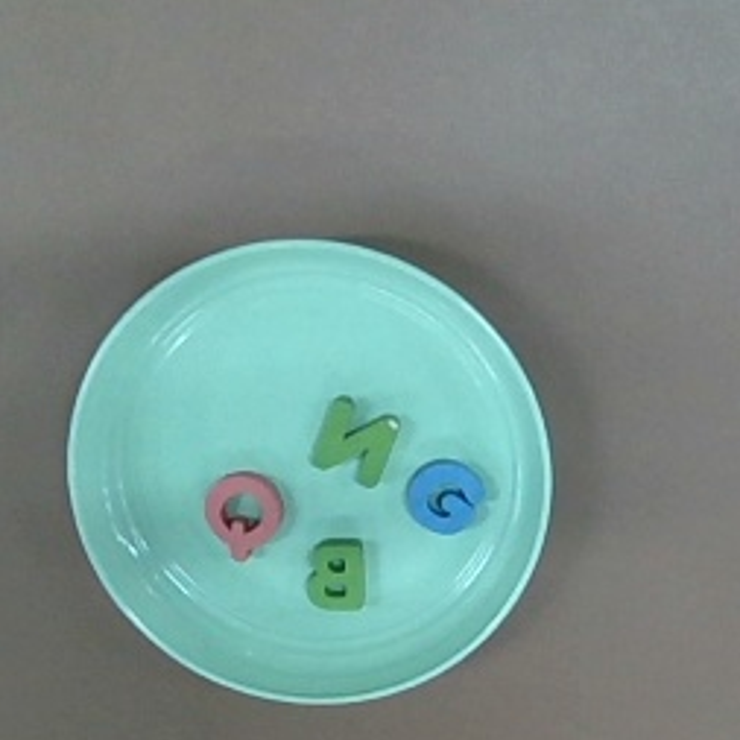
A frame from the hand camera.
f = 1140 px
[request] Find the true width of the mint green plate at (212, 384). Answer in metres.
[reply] 0.197 metres
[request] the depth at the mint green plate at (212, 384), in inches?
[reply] 18.7 inches
